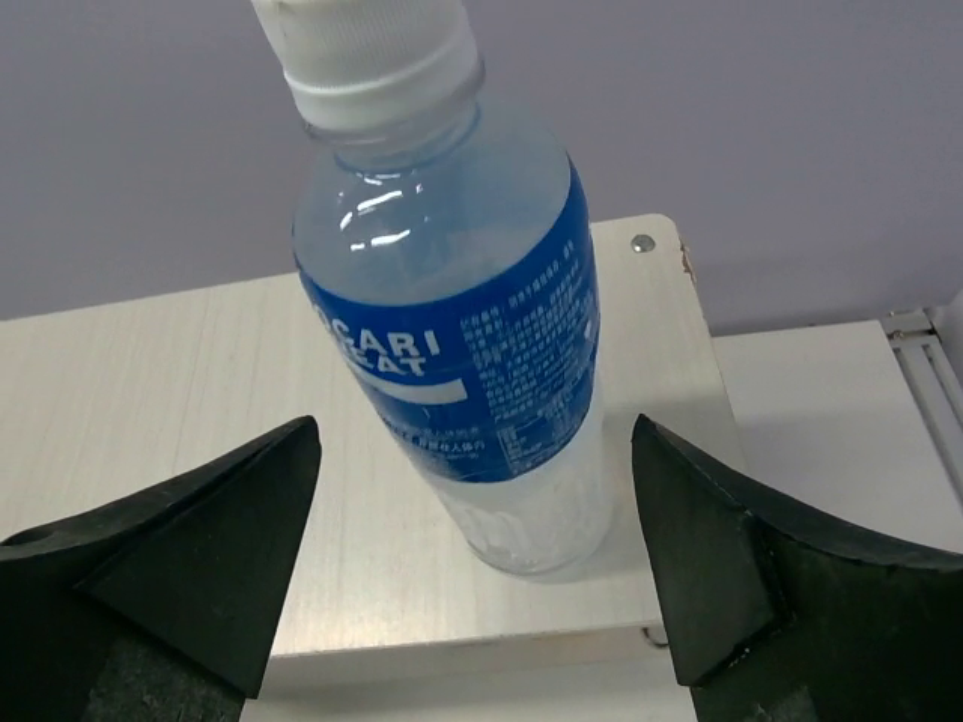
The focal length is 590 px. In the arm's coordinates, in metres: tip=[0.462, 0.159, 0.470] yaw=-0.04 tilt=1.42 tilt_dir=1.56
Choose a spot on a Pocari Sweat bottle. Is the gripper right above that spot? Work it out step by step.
Pocari Sweat bottle: at (446, 263)
Going straight down, the gripper lands at: (472, 431)
Error right in the image ~ 0.007 m (measured parallel to the ground, though from here the point appears left of the landing spot)
Error up in the image ~ 0.007 m
Image right, in the arm's axes = (cos(yaw), sin(yaw)) = (cos(-0.04), sin(-0.04)) = (0.999, -0.040)
Image up, in the arm's axes = (-sin(yaw), cos(yaw)) = (0.040, 0.999)
Move = error right * image right + error up * image up = 0.007 * (0.999, -0.040) + 0.007 * (0.040, 0.999) = (0.007, 0.007) m
New position = tip + move = (0.462, 0.159) + (0.007, 0.007) = (0.469, 0.166) m
Distance to move = sqrt(0.007**2 + 0.007**2) = 0.010 m
Lined up (within 0.02 m)? 0.010 < 0.02, so yes
